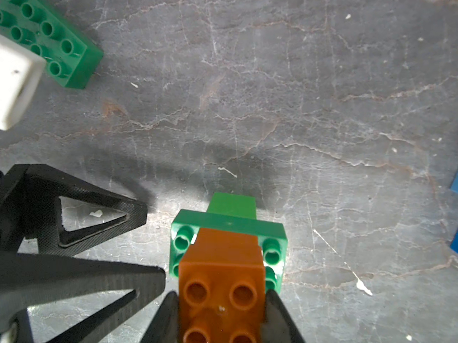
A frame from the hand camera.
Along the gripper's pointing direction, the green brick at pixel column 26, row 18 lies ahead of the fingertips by 11.3 centimeters.
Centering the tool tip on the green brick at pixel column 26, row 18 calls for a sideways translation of 12.7 centimeters to the left.
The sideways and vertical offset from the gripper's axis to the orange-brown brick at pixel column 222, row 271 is 0.0 centimeters to the left and 1.8 centimeters up.
